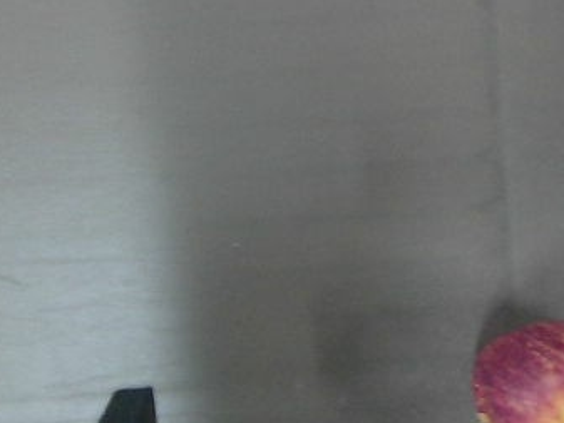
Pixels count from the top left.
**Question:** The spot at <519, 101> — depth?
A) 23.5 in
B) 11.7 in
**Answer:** B) 11.7 in

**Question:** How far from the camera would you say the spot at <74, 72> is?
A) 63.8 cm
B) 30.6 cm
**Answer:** B) 30.6 cm

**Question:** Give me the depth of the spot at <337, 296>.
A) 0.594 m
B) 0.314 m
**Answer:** B) 0.314 m

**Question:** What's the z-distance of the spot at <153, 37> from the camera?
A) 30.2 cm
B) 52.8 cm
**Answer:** A) 30.2 cm

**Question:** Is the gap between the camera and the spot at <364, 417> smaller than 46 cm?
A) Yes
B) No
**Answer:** A) Yes

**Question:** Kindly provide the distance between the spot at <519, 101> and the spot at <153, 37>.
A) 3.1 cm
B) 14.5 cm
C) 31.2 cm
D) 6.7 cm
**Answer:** B) 14.5 cm

